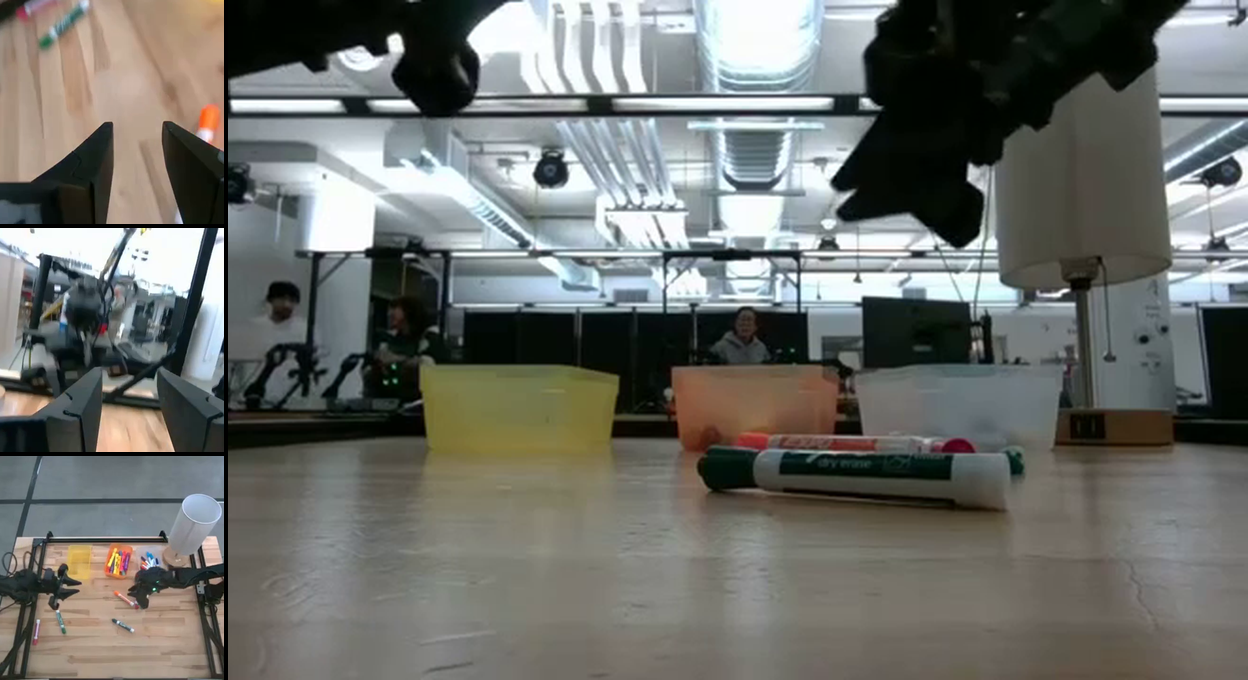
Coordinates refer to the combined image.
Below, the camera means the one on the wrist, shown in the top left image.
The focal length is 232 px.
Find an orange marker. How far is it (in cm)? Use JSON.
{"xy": [206, 122], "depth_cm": 24.8}
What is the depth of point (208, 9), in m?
0.328
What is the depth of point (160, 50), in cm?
32.8
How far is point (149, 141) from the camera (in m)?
0.270
